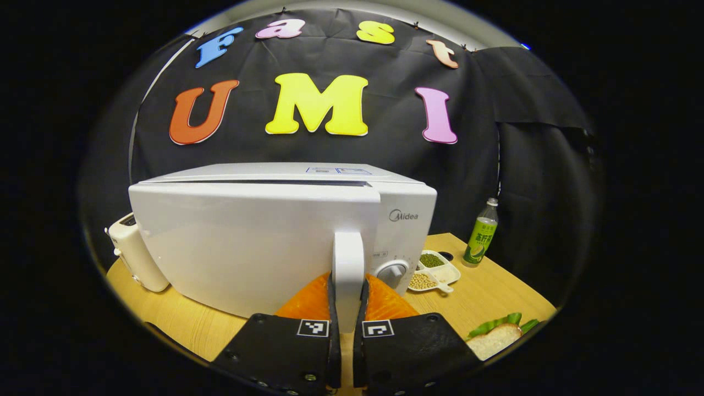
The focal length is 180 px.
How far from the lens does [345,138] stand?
52.5 cm

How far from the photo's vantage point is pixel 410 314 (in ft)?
0.249

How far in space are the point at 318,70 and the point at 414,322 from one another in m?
0.711

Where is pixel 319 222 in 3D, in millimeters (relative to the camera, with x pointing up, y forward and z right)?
(-18, 130, -24)

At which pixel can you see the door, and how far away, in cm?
[253,242], 12.9 cm

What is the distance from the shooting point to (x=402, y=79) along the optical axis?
0.508m

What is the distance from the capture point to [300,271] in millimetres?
143

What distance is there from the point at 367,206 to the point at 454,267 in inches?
13.62

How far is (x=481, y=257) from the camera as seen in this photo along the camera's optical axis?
0.323m

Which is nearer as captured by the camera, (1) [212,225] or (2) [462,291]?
(1) [212,225]

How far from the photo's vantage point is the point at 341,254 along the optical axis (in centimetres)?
11.6

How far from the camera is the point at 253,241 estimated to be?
0.424 ft

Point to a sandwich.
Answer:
[498, 334]

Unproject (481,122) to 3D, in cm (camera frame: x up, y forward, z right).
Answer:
(40.1, 55.3, 59.2)

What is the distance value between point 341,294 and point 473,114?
2.905ft

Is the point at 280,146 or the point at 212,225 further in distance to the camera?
the point at 280,146

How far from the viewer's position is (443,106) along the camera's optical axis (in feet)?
1.773

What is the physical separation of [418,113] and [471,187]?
394 mm

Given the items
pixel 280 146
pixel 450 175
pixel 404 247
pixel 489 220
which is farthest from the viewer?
pixel 450 175
